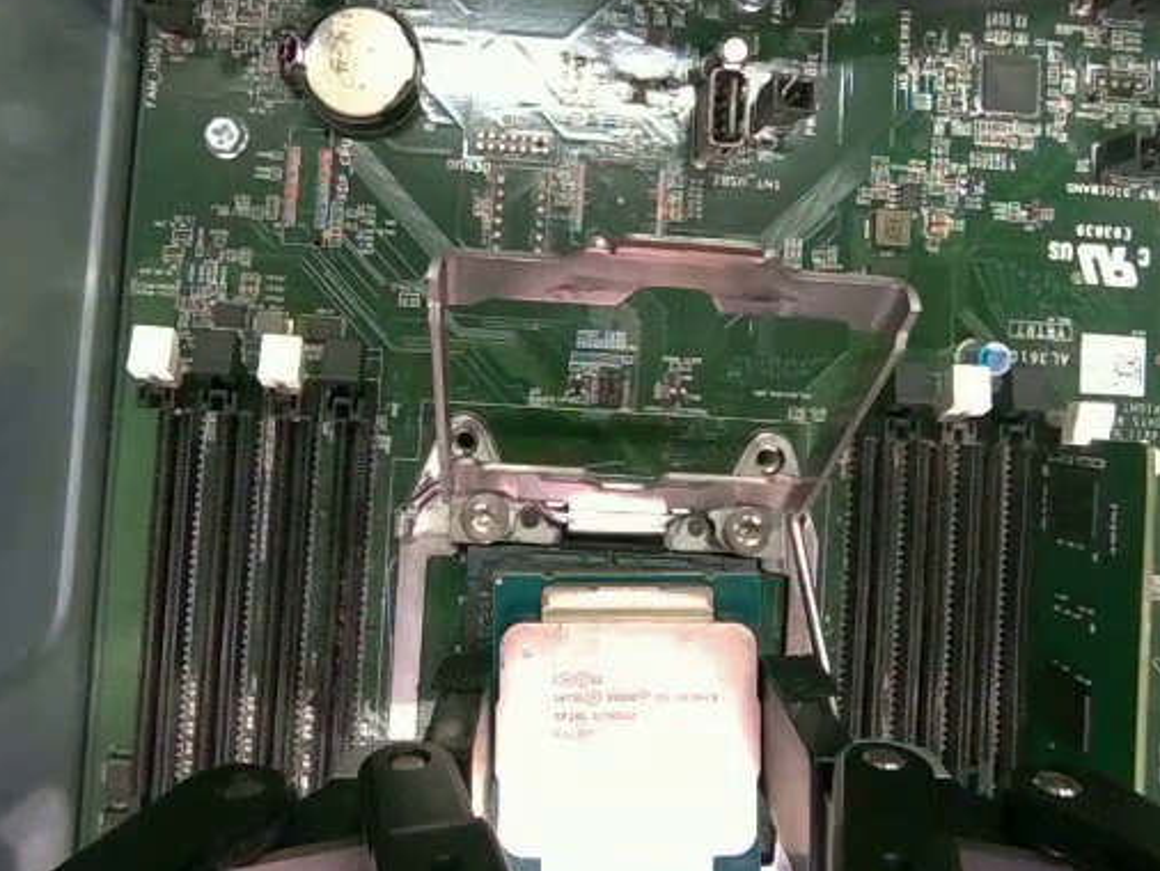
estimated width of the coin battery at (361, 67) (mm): 25
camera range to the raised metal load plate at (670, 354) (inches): 7
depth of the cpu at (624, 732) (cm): 14
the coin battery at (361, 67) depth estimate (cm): 16
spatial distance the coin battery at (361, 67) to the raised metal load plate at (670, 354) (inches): 3
